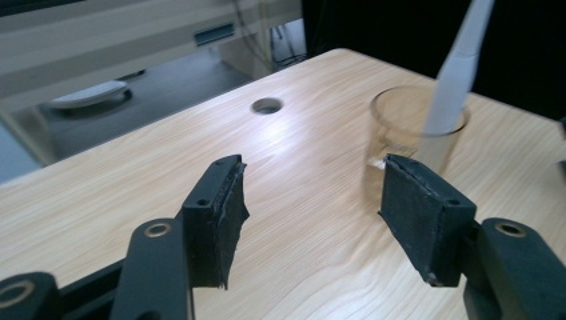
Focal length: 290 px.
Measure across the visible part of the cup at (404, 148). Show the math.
Actual size ≈ 6.3 cm
Edges: (369, 145), (448, 153)
Size in pixels = sqrt((448 - 369)^2 + (153 - 145)^2) = 79 px
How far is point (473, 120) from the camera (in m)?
0.390
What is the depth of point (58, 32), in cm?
104.4
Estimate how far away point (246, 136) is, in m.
0.400
